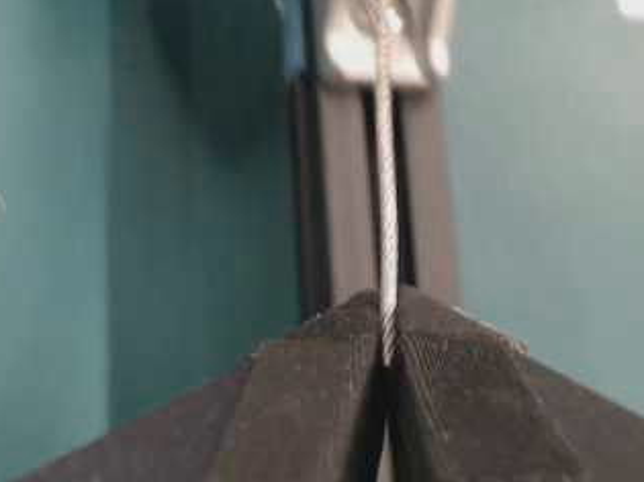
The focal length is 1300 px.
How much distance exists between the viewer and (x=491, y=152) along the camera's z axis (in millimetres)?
239

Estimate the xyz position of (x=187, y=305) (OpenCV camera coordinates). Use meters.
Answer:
(-0.022, 0.010, 0.212)

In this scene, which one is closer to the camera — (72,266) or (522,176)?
(72,266)

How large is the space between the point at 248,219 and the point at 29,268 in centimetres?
3.7

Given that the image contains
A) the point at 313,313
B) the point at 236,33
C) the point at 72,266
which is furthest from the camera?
the point at 236,33

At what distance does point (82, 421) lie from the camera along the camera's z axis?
0.20m

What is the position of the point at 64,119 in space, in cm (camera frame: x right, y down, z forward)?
(-4.3, -2.0, 22.1)

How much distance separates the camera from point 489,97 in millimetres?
244

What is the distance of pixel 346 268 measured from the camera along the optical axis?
0.18 m

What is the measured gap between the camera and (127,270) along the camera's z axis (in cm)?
21.2

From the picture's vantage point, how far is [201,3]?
0.777 ft

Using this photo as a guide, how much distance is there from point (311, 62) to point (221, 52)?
4.0 centimetres

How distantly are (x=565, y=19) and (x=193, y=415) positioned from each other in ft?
0.61

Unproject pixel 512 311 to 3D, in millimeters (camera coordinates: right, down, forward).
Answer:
(33, 12, 227)

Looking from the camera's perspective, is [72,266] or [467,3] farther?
[467,3]

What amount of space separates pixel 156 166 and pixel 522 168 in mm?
67

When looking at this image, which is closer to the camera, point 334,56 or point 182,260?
point 334,56

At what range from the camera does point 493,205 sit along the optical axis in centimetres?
23.5

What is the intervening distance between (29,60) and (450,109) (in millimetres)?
76

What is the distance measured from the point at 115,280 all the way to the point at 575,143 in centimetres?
9.1

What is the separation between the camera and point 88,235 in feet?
0.70

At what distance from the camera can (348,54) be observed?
0.19m

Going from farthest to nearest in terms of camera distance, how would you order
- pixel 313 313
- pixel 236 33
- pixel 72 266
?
pixel 236 33, pixel 72 266, pixel 313 313
